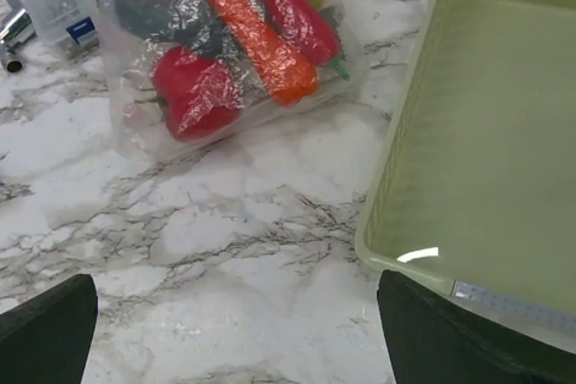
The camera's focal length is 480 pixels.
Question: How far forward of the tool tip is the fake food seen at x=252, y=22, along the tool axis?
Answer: Looks like 10.5 inches.

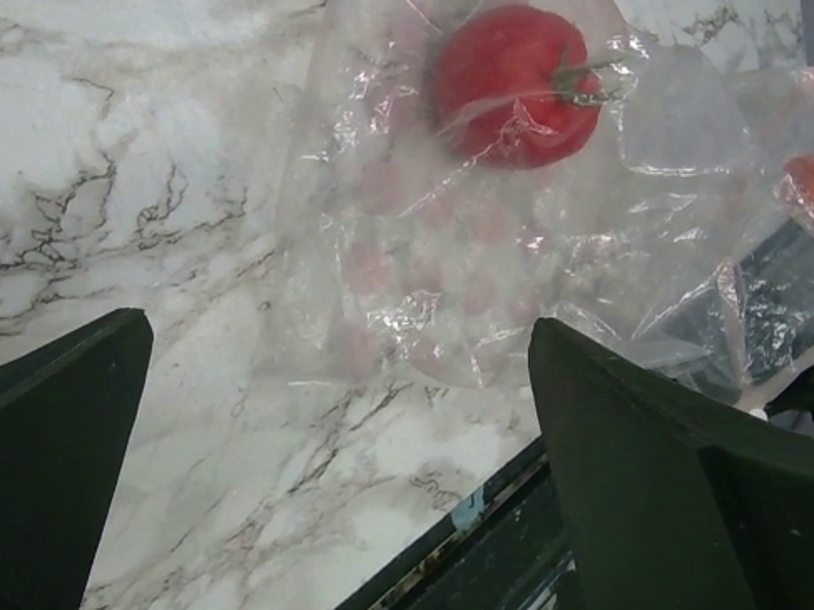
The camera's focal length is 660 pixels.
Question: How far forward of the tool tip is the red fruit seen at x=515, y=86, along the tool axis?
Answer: Looks like 6.4 inches.

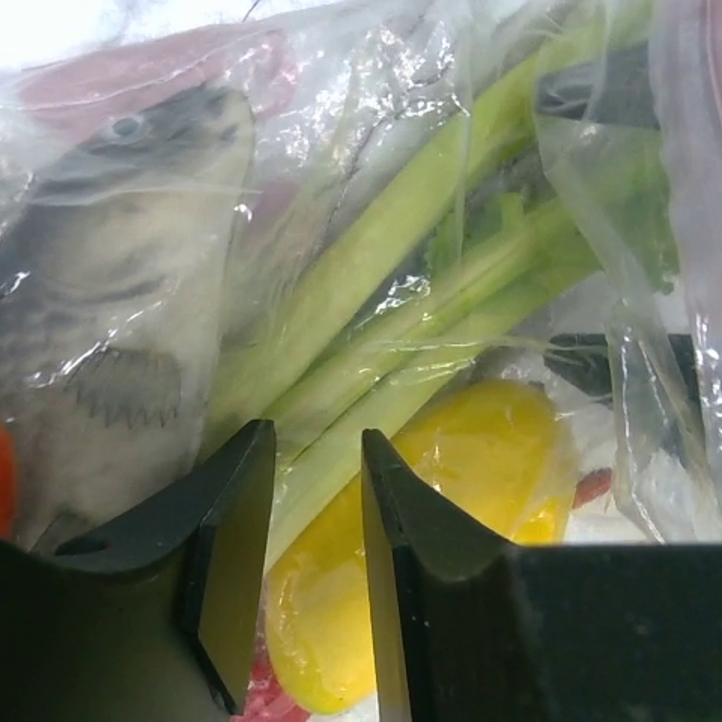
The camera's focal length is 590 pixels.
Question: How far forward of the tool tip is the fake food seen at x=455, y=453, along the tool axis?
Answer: Looks like 0.5 inches.

